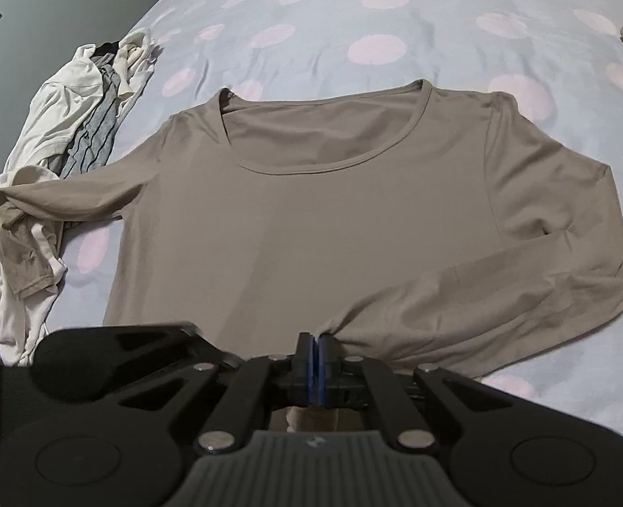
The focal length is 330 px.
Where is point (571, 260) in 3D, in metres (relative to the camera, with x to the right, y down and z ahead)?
(0.182, 0.004, 0.188)

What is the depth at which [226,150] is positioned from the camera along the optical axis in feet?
1.160

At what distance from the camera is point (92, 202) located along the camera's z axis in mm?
374

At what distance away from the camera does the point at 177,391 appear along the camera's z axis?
0.077 meters

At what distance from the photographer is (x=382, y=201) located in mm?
272

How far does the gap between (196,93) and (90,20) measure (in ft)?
5.451

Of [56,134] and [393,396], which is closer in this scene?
[393,396]

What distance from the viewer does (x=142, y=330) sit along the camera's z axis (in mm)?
145

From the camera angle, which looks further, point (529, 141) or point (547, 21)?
point (547, 21)

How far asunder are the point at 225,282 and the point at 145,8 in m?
2.184

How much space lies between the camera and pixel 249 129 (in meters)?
0.352

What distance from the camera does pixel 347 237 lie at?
26.9 cm

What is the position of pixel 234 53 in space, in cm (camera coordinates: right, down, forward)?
(-12.1, -31.2, 45.5)

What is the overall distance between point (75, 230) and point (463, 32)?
60.4 centimetres

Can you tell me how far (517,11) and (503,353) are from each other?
0.459 metres

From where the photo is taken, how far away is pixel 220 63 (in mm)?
452

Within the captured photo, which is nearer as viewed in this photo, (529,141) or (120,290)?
(529,141)

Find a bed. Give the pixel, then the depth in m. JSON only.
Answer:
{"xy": [368, 9], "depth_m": 0.402}
